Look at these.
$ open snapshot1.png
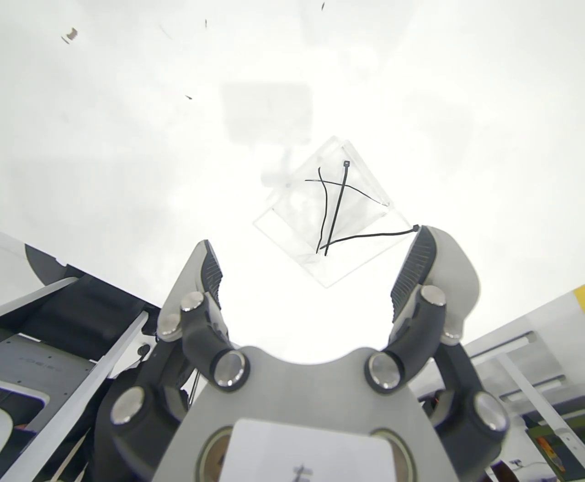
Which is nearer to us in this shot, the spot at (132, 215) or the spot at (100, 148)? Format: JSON {"answer": "spot at (100, 148)"}
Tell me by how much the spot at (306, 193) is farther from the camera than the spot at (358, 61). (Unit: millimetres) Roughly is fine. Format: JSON {"answer_mm": 47}
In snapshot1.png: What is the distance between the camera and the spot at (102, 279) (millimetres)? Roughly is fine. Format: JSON {"answer_mm": 235}
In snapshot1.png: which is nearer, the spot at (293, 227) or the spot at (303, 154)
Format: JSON {"answer": "spot at (303, 154)"}
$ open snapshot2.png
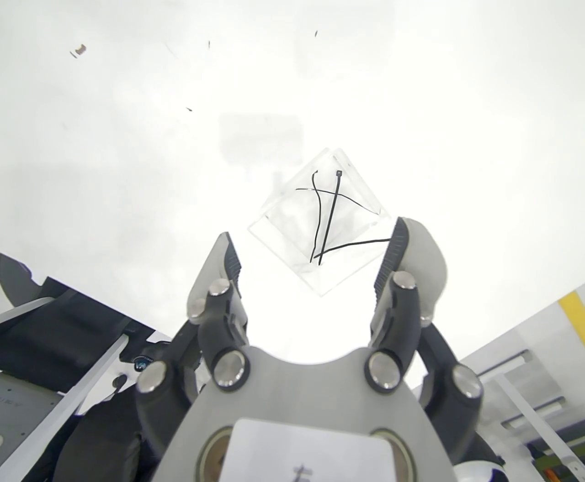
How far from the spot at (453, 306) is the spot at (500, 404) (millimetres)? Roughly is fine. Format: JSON {"answer_mm": 2109}
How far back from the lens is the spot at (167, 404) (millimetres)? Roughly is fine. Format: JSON {"answer_mm": 61}
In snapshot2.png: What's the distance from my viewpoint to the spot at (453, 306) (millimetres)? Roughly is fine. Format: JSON {"answer_mm": 257}
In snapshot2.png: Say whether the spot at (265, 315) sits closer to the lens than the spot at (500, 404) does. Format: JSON {"answer": true}
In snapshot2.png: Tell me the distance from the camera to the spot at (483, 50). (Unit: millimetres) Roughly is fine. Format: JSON {"answer_mm": 155}
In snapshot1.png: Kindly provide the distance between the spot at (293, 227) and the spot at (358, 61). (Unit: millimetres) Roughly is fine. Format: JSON {"answer_mm": 145}
